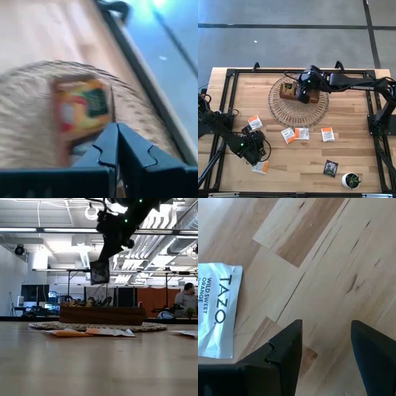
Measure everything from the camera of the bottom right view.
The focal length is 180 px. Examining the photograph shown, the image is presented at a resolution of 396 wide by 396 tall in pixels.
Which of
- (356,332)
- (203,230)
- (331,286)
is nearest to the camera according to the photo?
(356,332)

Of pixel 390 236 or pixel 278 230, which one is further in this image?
pixel 278 230

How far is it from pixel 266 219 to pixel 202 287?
68 millimetres

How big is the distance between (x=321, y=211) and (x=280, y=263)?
0.151 feet

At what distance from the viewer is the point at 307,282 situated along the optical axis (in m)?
0.120

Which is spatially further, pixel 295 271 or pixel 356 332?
pixel 295 271

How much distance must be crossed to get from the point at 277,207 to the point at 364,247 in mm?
70

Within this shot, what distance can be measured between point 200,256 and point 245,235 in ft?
0.129

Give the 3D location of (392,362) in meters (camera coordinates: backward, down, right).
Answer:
(-0.060, 0.023, 0.034)

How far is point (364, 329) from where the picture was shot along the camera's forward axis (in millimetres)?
88

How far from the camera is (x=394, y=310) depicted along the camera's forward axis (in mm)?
103

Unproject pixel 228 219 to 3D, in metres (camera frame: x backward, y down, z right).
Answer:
(-0.143, -0.060, -0.053)

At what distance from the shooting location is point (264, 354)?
0.211 feet

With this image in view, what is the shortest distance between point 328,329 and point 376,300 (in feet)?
0.115

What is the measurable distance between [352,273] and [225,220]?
10.5 centimetres

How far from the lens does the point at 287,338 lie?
7.9 centimetres

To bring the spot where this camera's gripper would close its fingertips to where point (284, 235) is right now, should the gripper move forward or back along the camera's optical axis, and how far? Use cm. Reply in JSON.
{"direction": "forward", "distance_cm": 2.1}

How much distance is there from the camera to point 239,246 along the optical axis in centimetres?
13.7

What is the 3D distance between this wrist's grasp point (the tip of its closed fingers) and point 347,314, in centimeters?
1.5

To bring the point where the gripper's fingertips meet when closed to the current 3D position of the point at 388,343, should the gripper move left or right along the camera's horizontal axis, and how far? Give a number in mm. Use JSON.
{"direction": "right", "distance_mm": 18}

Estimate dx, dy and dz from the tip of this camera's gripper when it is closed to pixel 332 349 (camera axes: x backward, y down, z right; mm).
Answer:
(-2, 13, 2)

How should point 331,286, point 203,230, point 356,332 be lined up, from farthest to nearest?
point 203,230 > point 331,286 > point 356,332

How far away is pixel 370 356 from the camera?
0.249 feet

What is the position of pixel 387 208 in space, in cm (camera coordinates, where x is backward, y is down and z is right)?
(-11.2, -5.8, 5.9)

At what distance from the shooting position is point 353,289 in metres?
0.111

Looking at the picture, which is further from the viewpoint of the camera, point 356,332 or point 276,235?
point 276,235

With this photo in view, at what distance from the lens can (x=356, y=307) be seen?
0.359 ft
